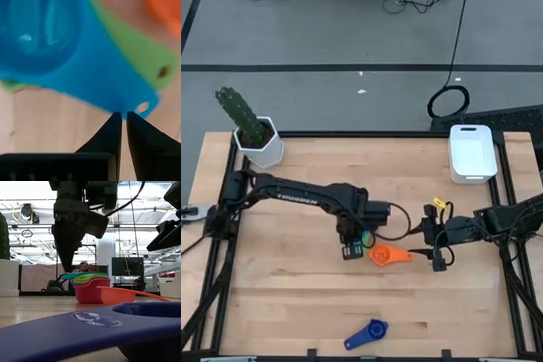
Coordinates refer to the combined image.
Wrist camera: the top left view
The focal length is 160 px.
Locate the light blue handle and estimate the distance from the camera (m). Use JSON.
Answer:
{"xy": [121, 98], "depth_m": 0.106}

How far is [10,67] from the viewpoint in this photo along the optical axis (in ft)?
0.311

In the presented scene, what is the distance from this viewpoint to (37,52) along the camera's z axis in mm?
104

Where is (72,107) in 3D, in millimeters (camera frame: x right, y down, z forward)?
(-18, 18, 173)

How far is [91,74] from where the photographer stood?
9.8 centimetres

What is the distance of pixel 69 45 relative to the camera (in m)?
0.097

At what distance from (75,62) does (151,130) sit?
0.055m

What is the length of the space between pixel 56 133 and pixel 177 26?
154 millimetres

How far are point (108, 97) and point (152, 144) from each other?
4.9 cm

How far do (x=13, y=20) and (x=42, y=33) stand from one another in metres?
0.017

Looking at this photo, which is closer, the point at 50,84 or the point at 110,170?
the point at 110,170

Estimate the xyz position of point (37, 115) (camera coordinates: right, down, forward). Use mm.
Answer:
(-55, 26, 176)

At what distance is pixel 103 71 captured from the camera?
99 mm

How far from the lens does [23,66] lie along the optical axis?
97 millimetres

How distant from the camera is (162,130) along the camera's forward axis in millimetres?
184

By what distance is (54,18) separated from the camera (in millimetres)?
102

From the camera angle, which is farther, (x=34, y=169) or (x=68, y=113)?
(x=68, y=113)
